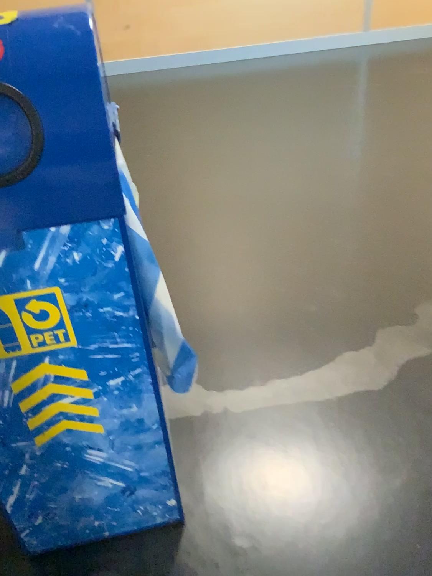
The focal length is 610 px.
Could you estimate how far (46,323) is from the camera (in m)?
0.99

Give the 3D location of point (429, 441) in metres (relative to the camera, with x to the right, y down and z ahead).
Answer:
(0.55, 0.40, 1.55)

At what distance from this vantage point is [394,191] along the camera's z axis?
98.4 inches

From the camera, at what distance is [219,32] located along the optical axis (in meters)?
3.64

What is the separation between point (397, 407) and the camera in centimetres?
164

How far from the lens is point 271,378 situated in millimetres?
1762

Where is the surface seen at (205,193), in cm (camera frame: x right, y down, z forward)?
(-5, -39, 258)

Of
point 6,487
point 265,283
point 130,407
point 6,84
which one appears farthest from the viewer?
point 265,283

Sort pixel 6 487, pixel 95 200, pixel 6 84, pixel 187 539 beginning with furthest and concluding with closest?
1. pixel 187 539
2. pixel 6 487
3. pixel 95 200
4. pixel 6 84

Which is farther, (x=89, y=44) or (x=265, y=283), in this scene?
(x=265, y=283)

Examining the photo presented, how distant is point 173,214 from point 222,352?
0.81 metres

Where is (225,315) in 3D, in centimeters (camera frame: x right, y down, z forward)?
(3, 9, 199)

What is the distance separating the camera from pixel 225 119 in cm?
315

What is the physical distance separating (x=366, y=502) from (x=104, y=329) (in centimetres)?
81

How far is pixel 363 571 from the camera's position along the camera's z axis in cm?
130

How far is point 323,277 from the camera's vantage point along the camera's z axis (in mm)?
2101

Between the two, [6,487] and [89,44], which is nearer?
[89,44]

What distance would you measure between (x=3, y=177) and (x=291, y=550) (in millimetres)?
1011

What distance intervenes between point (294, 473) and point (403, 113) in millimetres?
2197

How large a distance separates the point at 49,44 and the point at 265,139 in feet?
7.19

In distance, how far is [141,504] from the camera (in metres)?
1.34

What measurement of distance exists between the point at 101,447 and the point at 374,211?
1583 millimetres
